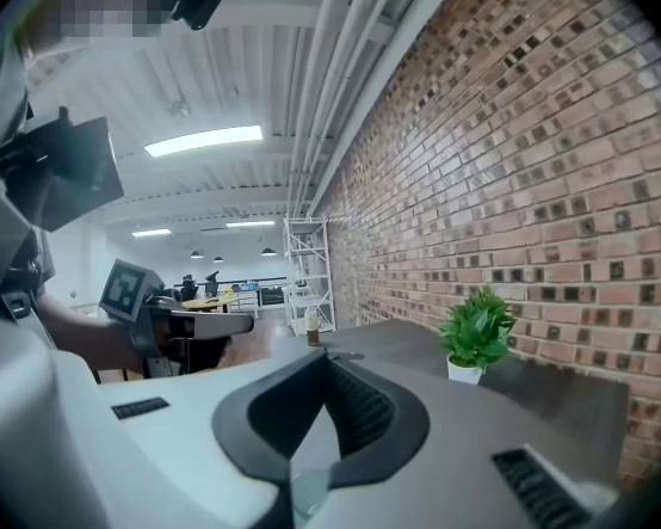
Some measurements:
Between point 425,149 and point 174,223, the one closer to the camera is point 425,149.
Point 192,186 lies at roughly 2.89m from the camera.
Relative to the camera, point 306,188 sits at a depth of 2.98m.
In the depth comparison of point 450,188 and point 172,157, the closer one is point 450,188.
Point 265,355 appears at a camera distance of 2.30m.
The real-world distance between point 450,188 and point 425,149 is approximately 0.27m.
